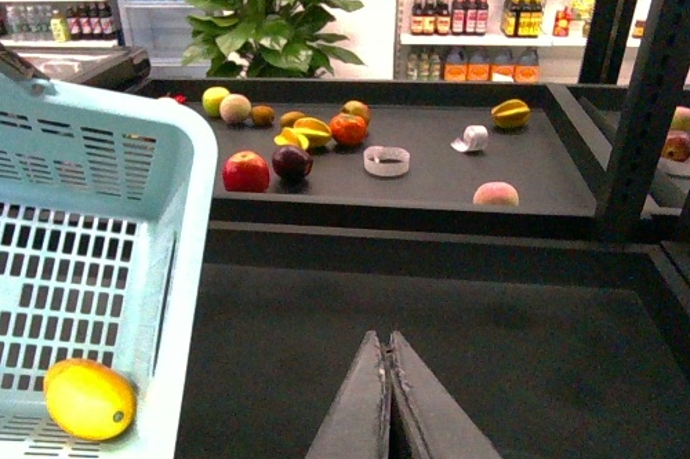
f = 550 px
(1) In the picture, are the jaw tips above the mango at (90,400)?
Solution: yes
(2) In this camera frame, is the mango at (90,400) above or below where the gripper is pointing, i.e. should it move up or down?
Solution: down
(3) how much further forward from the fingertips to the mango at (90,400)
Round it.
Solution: 0.23 m
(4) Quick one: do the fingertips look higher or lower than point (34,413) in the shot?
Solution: higher
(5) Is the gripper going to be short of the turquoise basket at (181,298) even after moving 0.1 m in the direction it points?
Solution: yes
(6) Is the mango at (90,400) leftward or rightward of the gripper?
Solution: left
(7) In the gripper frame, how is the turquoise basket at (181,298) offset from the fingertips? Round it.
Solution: left: 0.11 m; down: 0.16 m; forward: 0.22 m
